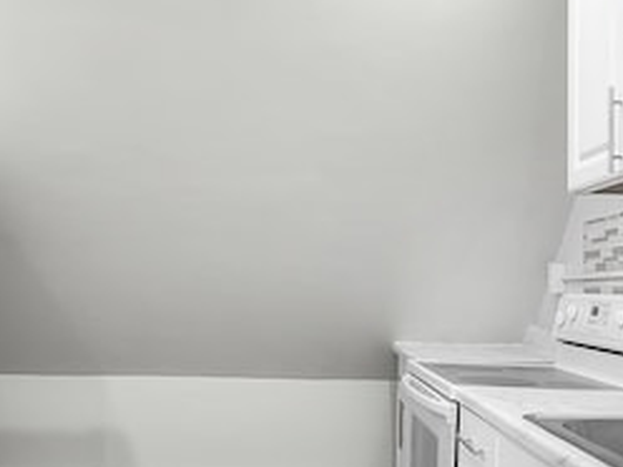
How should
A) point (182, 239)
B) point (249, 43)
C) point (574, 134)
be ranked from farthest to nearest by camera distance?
point (182, 239) > point (249, 43) > point (574, 134)

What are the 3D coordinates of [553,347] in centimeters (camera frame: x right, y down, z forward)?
(91, 43, 328)

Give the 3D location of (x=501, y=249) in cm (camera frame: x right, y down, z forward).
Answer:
(79, 7, 365)

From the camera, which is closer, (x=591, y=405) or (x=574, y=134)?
(x=591, y=405)

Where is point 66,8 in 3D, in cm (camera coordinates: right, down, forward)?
(-85, -78, 299)

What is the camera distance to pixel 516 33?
3.07 meters

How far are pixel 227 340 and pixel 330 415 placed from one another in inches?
24.7

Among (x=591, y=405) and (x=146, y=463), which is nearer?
(x=591, y=405)

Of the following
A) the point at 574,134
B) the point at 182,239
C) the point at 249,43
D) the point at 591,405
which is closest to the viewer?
the point at 591,405

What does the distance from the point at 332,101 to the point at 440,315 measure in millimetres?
1176

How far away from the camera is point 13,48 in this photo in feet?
10.1

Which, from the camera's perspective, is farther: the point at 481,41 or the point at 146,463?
the point at 146,463

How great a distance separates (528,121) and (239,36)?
1.12 meters

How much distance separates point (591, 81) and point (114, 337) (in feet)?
8.26

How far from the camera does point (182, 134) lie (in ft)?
10.9

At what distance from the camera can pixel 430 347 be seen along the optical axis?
365 centimetres

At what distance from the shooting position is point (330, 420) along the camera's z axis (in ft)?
13.6

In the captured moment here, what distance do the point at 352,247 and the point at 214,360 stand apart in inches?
37.3

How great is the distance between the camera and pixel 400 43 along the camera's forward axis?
3.09 m

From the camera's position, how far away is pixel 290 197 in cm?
349

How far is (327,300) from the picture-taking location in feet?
12.6

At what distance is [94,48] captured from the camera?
10.1ft

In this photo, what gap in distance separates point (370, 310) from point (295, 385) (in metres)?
0.60
